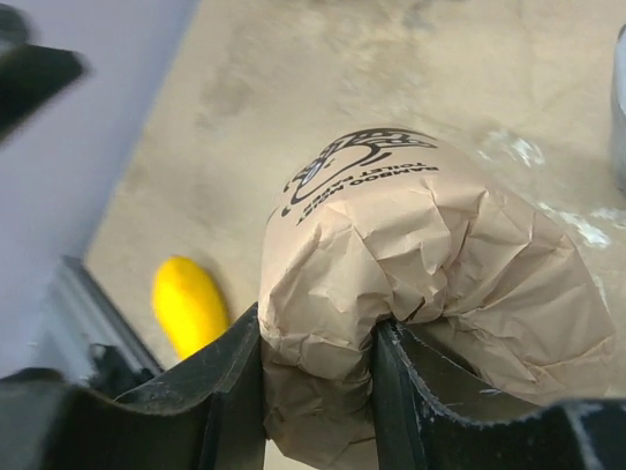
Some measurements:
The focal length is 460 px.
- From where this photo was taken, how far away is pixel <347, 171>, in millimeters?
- 124 mm
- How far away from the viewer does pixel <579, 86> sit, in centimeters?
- 29.8 cm
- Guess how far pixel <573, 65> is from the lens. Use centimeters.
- 30.3 cm
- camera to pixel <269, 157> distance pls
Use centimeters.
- 46.4 cm
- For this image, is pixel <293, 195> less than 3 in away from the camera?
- nope
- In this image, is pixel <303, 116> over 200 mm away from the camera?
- yep
